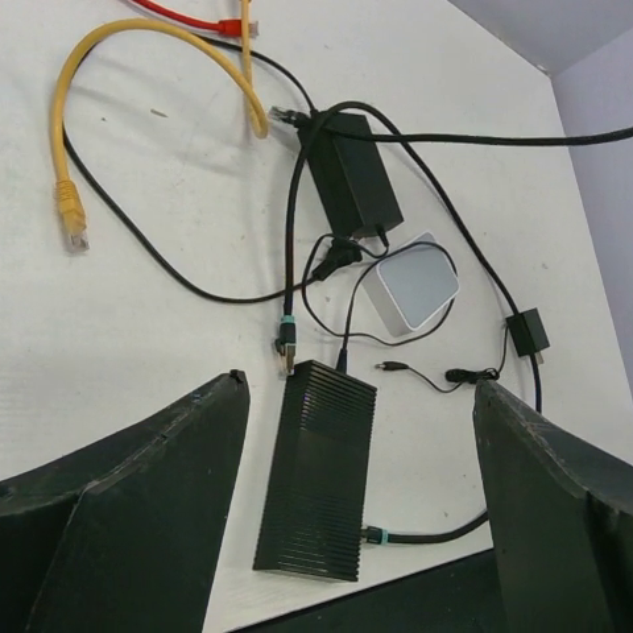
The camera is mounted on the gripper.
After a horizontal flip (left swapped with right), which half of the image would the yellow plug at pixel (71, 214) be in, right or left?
right
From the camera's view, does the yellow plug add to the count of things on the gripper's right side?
no
